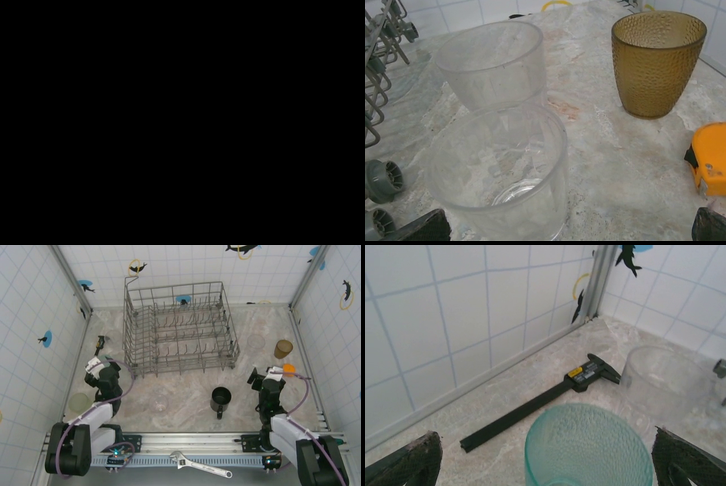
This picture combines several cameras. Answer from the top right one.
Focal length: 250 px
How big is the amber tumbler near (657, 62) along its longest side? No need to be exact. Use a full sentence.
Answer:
Measured along its longest side, the amber tumbler near (657, 62) is about 10cm.
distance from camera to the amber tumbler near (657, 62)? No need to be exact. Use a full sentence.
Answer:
From the lens, the amber tumbler near (657, 62) is about 19cm away.
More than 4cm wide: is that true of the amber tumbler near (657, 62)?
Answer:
Yes
